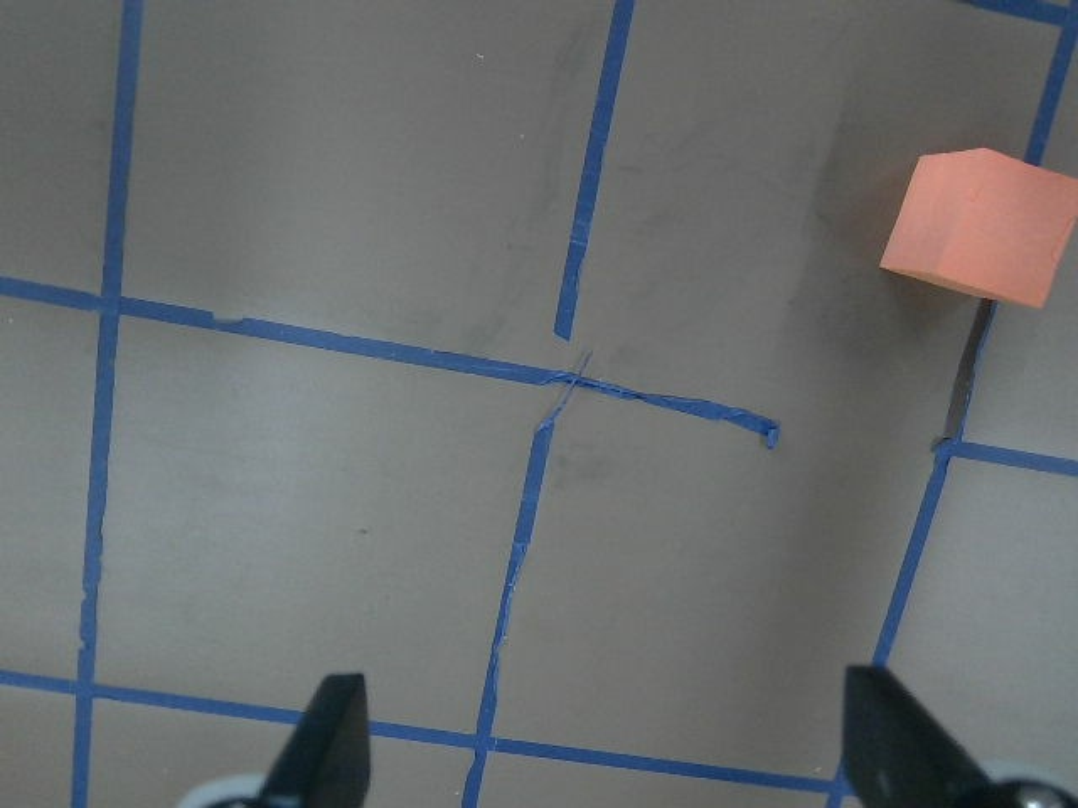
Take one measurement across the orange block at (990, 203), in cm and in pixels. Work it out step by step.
Real size ≈ 6.5 cm
Edges: (961, 290), (1007, 157)
Size in pixels = sqrt((1007 - 961)^2 + (290 - 157)^2) = 141 px
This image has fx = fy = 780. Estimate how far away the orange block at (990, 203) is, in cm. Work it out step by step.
Distance = focal length * real size / size in pixels = 780 * 6.5 / 141 = 36.0 cm
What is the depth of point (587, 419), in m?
0.449
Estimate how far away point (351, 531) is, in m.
0.459
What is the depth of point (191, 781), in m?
0.493
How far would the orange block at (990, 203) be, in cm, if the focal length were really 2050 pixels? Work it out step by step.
Distance = focal length * real size / size in pixels = 2050 * 6.5 / 141 = 94.5 cm
